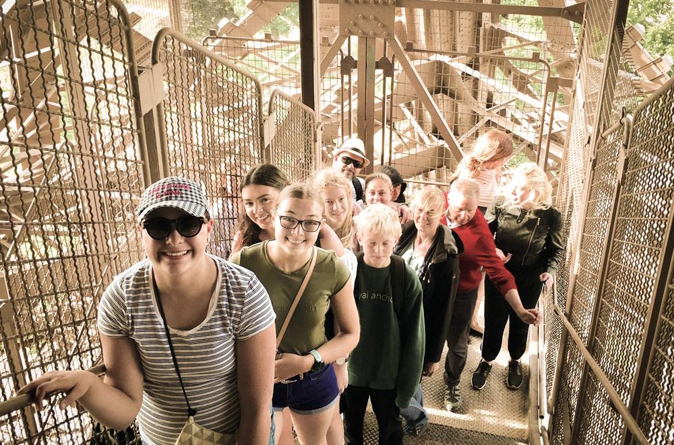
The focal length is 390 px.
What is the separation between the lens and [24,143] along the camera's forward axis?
1394 mm

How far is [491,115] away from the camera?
18.6ft

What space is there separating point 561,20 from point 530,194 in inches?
175

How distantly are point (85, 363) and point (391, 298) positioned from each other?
237 cm

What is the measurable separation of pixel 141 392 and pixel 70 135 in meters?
6.04

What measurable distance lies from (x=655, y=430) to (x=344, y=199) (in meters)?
1.79

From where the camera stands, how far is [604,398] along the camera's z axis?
2045 mm

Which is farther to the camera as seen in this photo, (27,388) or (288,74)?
(288,74)

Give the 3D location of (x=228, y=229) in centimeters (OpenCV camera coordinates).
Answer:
(-75, 5, 267)

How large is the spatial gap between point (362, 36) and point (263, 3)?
5.27 meters

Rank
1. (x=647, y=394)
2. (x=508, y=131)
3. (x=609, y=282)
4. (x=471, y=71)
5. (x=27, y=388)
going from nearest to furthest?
1. (x=27, y=388)
2. (x=647, y=394)
3. (x=609, y=282)
4. (x=471, y=71)
5. (x=508, y=131)

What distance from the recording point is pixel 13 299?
4.58ft

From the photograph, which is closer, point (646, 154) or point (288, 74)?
point (646, 154)

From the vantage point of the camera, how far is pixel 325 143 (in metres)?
7.46

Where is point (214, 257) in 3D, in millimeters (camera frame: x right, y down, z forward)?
(-424, 123, 1349)

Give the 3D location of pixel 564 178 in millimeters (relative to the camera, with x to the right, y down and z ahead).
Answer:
(2394, -465, 4098)

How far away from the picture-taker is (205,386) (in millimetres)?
1313

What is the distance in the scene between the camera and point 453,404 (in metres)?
3.04

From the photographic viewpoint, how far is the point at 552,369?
3.22 metres

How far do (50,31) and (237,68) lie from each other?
1.15m

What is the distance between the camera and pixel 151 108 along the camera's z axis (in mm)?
1791

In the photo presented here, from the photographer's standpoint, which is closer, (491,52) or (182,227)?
(182,227)

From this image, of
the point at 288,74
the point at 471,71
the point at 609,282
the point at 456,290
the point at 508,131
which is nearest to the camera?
the point at 609,282
